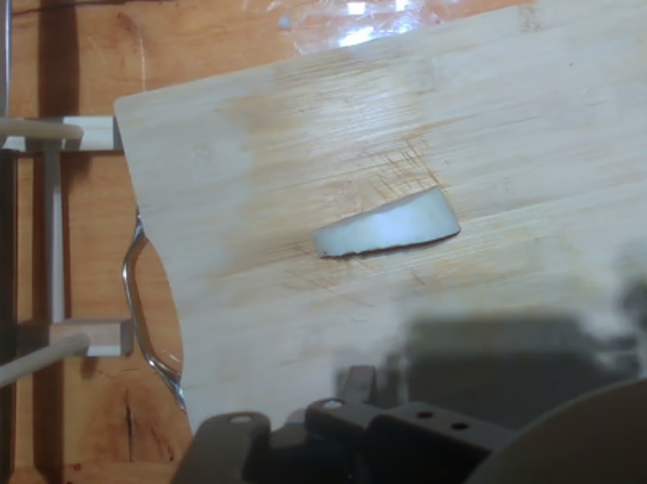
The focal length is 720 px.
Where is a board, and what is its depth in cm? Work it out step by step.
Position in the image: (537, 106)
Endpoints: (401, 36), (484, 407)
Span in the image = √((484 - 401)² + (407 - 36)²) = 380 px
Real span ≈ 21.5 cm
Distance from the camera = focal length × real span / span in the image = 720 × 21.5 / 380 = 40.7 cm
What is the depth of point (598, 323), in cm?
40.7
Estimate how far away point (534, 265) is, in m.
0.407
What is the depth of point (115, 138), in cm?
40.9
